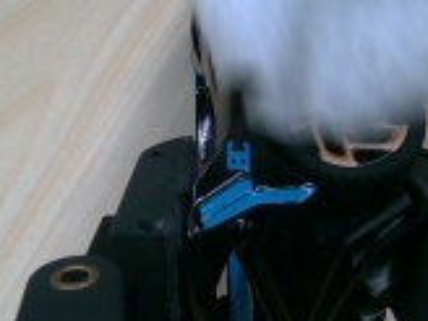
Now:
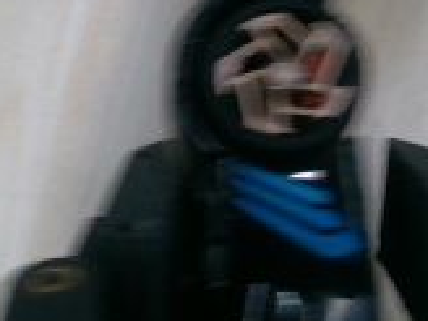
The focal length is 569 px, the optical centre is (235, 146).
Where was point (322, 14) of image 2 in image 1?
moved
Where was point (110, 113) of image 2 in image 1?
[129, 103]
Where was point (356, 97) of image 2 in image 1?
moved
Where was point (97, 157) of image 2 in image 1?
[109, 135]
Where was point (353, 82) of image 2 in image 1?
moved
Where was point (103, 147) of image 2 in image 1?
[116, 128]
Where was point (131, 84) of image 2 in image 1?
[152, 85]
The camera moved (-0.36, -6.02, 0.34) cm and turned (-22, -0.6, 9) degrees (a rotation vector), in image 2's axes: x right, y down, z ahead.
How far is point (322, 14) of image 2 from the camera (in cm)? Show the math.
In image 1: it moved, so can't triangulate
Depth by eye ≈ 9.2 cm
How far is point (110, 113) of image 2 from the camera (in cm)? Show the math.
In image 1: (129, 103)
Lens distortion: small
Without the rotation = (129, 103) rotated by (22, 0.6, -9) degrees = (100, -114)
Parallax in y = -114 - 113 = -227 px
Pixels from centre = -114 - 146 = -260 px
Depth = (focal length × move down - pixels from centre × move ahead) / parallax = (569 × (-6.02) - (-260) × 0.34) / (-227) = (-3425.38 - (-88.4)) / (-227) = -3336.98 / (-227) = 14.7 cm
